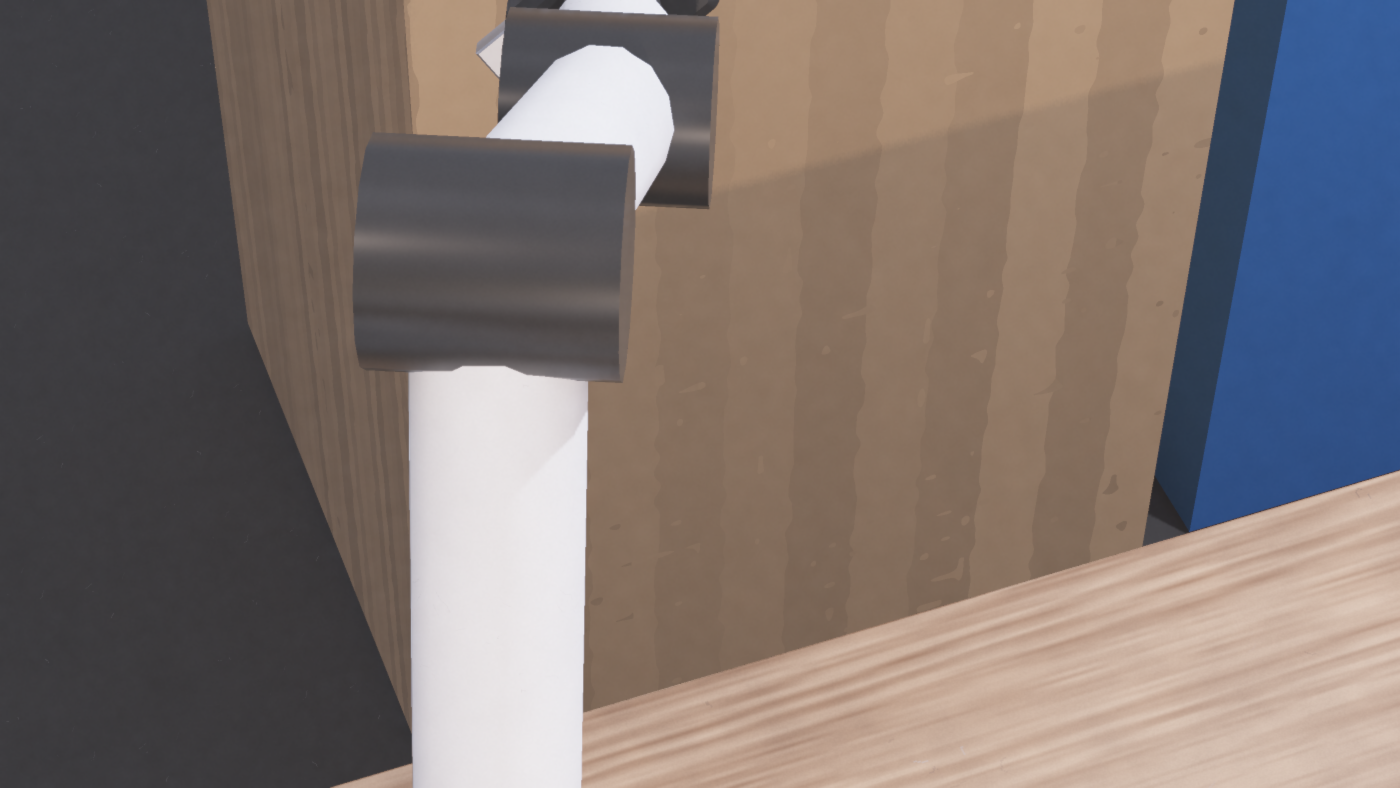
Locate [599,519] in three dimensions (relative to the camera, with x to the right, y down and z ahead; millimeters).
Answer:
(-64, 79, 2137)

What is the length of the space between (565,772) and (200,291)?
170.9 centimetres

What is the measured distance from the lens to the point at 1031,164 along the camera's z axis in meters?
2.04

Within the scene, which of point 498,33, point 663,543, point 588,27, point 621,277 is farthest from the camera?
point 663,543

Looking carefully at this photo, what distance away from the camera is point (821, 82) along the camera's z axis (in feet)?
6.32

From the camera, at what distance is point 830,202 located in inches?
78.86

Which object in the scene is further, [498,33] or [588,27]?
[498,33]

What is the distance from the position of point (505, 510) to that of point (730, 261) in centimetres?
99.5

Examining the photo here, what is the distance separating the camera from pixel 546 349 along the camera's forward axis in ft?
3.25

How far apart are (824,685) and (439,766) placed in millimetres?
312

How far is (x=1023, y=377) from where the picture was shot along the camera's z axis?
2.19 meters

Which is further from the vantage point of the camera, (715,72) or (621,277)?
(715,72)

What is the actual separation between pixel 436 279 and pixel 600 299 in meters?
0.05

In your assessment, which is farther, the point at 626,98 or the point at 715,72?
the point at 715,72

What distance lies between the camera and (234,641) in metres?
2.50

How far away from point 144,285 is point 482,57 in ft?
4.47

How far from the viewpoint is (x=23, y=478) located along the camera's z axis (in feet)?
8.53

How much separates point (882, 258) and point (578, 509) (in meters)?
1.03

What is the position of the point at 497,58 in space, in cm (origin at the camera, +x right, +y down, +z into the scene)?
(-8.6, -14.2, 142.7)

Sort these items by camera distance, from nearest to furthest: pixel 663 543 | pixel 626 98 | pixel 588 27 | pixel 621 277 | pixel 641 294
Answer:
pixel 621 277
pixel 626 98
pixel 588 27
pixel 641 294
pixel 663 543

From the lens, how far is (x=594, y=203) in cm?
98.1

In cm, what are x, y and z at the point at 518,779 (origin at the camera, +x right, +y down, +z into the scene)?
(-5.7, 12.2, 106.8)

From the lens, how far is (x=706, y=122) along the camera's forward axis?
122.9cm
